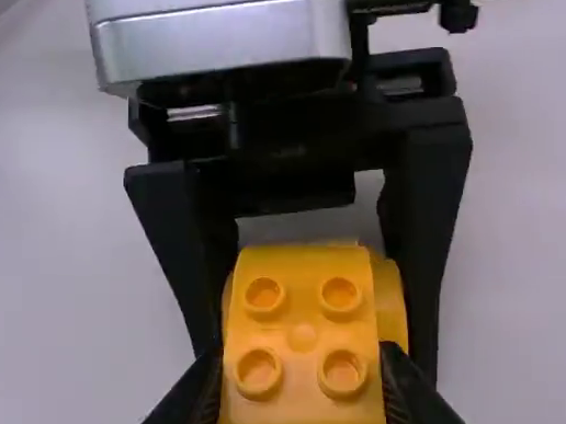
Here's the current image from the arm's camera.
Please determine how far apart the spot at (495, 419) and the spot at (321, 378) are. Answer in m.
0.079 m

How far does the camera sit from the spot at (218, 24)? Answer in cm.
6.5 cm

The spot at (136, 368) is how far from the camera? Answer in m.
0.156 m

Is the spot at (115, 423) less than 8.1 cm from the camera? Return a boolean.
false

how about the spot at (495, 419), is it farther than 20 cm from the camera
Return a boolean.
false

